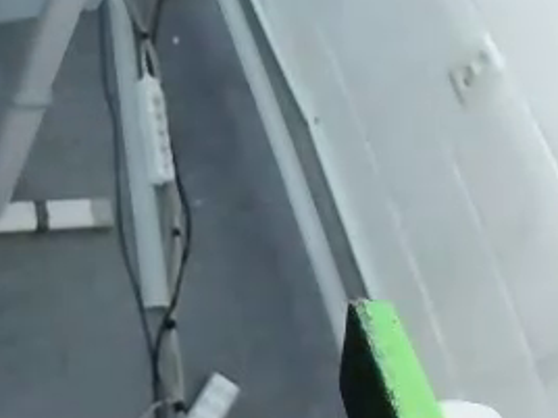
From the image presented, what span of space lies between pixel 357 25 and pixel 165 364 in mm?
813

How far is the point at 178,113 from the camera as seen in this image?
67.47 inches

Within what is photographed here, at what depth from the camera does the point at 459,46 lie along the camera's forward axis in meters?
1.367

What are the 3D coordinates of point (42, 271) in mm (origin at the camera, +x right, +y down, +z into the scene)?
(-454, 124, 1412)

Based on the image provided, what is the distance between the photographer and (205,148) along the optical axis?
1706 millimetres

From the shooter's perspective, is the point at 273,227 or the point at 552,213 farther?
the point at 273,227

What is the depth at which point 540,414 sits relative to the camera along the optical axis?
50.80 inches

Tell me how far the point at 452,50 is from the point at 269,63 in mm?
603

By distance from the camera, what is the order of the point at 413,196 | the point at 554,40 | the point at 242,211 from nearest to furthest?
the point at 554,40
the point at 413,196
the point at 242,211

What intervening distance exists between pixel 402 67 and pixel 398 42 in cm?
5.1

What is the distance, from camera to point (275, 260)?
165.7 cm

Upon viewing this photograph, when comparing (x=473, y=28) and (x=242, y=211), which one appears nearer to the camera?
(x=473, y=28)

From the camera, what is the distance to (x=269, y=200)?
1.723 m

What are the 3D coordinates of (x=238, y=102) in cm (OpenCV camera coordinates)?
(-9.5, -25.4, 180.7)

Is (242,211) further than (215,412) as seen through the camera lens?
Yes

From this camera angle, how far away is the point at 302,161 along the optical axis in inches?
69.67

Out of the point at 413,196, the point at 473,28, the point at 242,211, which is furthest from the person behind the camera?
the point at 242,211

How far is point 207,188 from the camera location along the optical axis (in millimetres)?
1661

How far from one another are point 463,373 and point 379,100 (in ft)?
1.901

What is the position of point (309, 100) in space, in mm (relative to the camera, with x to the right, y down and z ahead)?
(74, -254, 1780)

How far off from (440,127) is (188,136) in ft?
1.910

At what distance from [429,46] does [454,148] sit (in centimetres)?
20.1

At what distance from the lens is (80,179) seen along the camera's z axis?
153.2 centimetres
